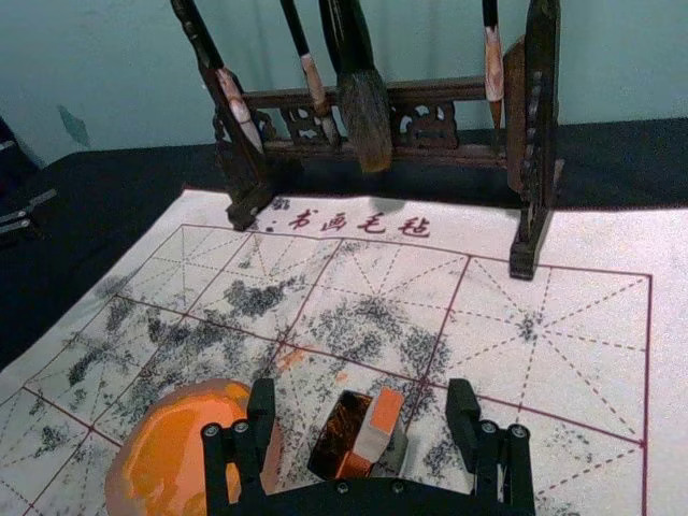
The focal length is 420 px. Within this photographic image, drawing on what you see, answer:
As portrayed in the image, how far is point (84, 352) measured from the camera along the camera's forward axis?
0.343 meters

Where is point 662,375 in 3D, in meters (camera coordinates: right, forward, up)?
(0.150, 0.196, -0.055)

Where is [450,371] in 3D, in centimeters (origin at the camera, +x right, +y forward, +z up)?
(6.0, 23.1, -6.2)

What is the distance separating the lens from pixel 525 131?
231 millimetres

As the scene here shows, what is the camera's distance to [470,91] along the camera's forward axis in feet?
0.786

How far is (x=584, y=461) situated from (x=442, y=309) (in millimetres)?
107

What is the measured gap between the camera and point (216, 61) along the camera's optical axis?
314 mm

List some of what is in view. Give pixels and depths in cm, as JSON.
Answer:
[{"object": "block", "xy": [378, 425], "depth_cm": 15.2}]

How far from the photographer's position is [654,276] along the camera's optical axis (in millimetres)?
232

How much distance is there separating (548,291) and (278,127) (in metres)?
0.318

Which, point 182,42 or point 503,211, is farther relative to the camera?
point 182,42

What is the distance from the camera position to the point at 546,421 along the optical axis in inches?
7.80

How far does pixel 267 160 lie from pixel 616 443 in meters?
0.334

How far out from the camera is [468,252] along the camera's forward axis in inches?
11.36

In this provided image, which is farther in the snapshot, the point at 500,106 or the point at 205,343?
the point at 205,343

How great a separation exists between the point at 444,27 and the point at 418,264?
0.208 metres

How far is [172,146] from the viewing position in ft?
2.012

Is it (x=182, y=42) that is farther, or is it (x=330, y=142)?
(x=182, y=42)
